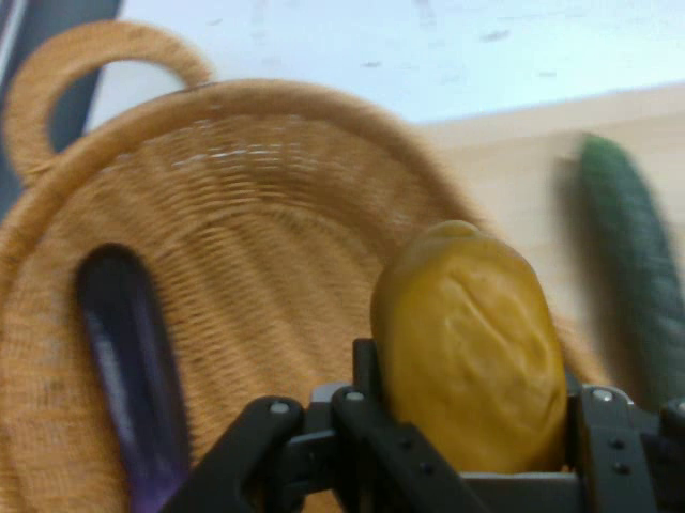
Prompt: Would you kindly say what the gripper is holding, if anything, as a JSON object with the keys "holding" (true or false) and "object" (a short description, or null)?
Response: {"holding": true, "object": "yellow-orange rounded item with a wrinkled surface, like a fruit or vegetable"}

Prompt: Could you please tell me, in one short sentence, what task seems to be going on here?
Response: The gripper seems to be moving produce into or out of a wicker basket.

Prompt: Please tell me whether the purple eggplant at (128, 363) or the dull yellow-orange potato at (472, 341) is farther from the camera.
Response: The purple eggplant.

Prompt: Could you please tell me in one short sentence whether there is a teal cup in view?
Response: No, there is no teal cup in view.

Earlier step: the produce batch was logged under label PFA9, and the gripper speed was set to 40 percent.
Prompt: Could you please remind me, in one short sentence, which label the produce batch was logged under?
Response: The produce batch was logged under label PFA9.

